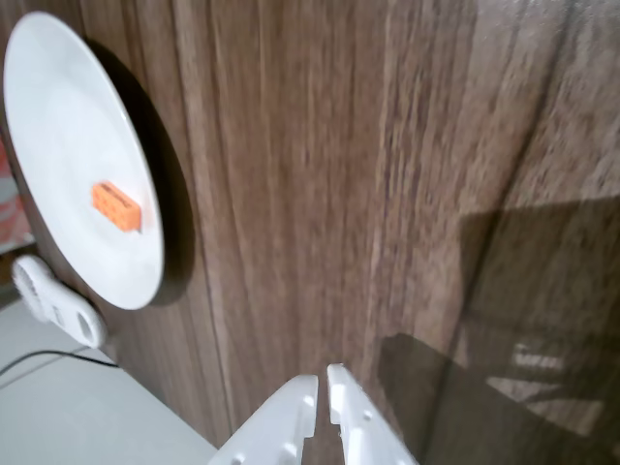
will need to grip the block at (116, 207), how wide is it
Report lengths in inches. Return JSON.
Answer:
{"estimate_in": 0.8}
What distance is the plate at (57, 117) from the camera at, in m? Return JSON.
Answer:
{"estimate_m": 0.247}
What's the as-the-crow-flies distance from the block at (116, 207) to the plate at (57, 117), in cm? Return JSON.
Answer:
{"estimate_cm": 9.4}
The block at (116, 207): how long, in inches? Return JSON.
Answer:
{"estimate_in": 1.7}
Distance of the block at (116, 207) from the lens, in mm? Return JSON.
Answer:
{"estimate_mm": 221}
